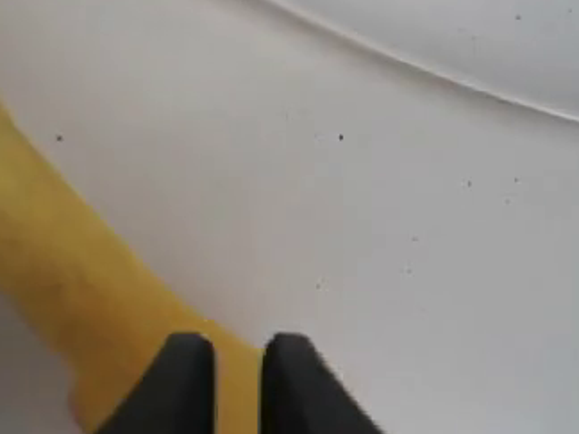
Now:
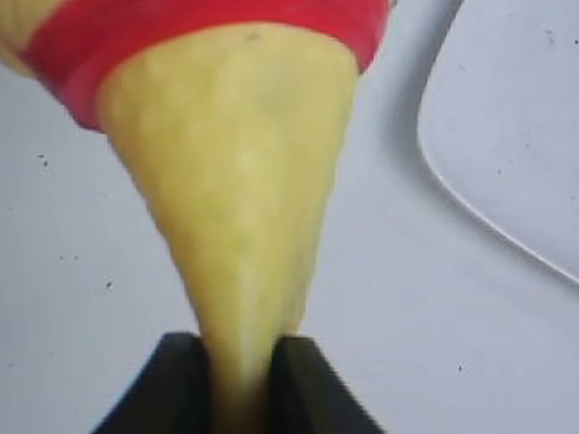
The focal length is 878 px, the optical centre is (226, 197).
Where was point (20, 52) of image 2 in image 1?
moved
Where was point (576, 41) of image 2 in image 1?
out of view
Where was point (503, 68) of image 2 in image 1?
out of view
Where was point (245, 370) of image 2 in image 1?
moved
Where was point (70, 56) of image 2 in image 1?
moved
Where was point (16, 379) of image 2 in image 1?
out of view
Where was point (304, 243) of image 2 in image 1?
moved
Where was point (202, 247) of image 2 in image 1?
moved
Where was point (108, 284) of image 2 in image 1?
out of view
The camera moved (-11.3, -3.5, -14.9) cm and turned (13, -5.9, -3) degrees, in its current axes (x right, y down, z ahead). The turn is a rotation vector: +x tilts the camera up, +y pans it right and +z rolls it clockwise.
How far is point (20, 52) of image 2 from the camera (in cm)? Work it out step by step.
Same point in image 1: it moved, so can't triangulate
Depth by eye ≈ 12.4 cm
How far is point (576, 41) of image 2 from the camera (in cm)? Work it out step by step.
Same point in image 1: out of view, so can't triangulate
Depth by eye ≈ 41.7 cm
